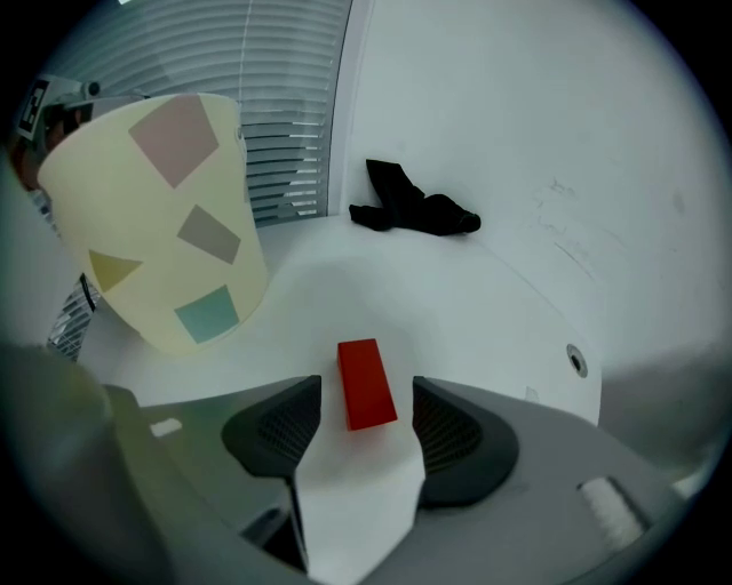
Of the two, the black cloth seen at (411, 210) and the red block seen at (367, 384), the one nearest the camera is the red block.
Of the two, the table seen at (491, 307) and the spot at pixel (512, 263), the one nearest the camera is the table seen at (491, 307).
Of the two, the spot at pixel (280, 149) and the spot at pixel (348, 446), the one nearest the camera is the spot at pixel (348, 446).
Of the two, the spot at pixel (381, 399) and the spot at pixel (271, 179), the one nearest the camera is the spot at pixel (381, 399).
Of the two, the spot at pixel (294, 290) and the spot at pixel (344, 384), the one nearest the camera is the spot at pixel (344, 384).
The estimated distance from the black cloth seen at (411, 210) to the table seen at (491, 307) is 10.5 inches.
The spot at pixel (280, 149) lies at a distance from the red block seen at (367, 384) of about 15.4 inches.
